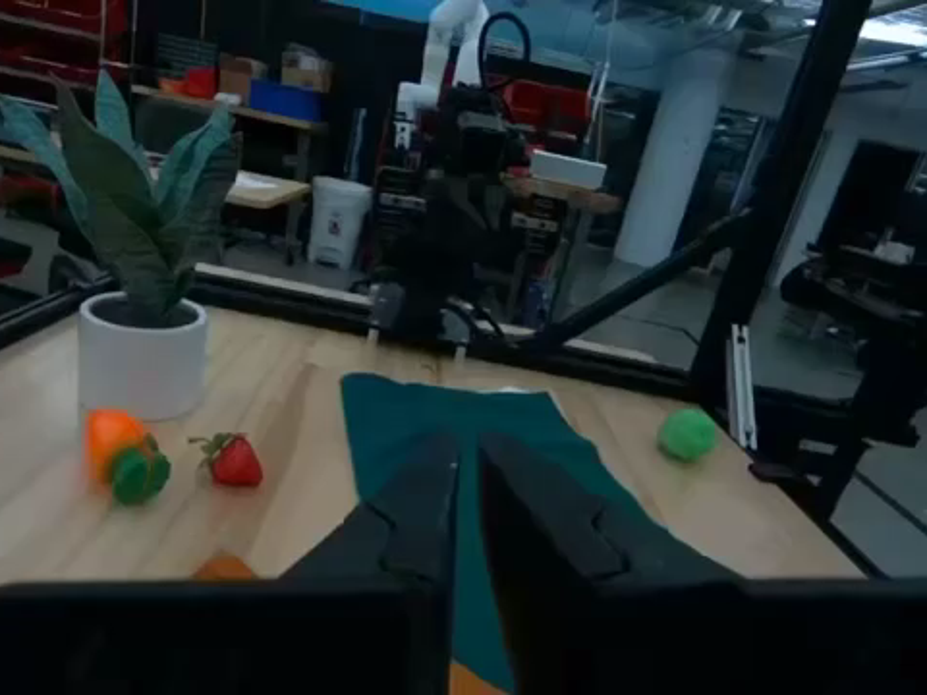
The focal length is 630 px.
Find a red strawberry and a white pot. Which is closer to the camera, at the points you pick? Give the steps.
Red strawberry: at (232, 460), depth ≈ 41.7 cm
White pot: at (141, 363), depth ≈ 46.3 cm
Compare the depths: 41.7 < 46.3
Answer: red strawberry
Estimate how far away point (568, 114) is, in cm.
335.9
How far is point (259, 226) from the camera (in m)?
4.629
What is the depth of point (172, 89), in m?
4.264
